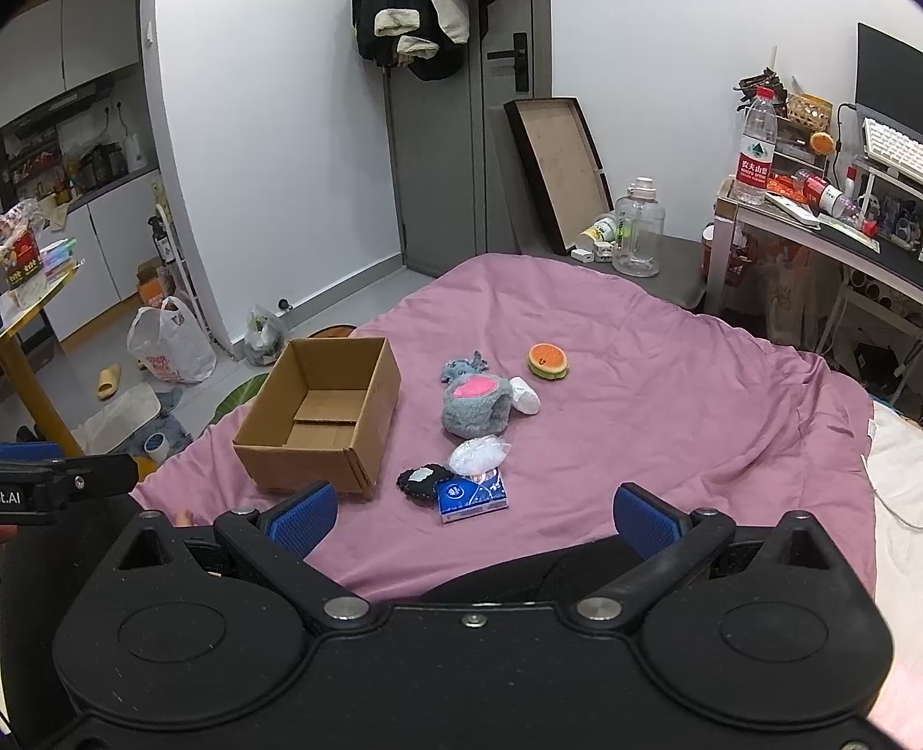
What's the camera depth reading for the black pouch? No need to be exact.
48 centimetres
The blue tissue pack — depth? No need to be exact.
45 centimetres
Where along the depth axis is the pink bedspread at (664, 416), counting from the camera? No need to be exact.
55 centimetres
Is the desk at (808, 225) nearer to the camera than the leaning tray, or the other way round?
the desk
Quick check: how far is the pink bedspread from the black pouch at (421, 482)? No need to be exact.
33 centimetres
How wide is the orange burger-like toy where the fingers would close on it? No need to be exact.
6 centimetres
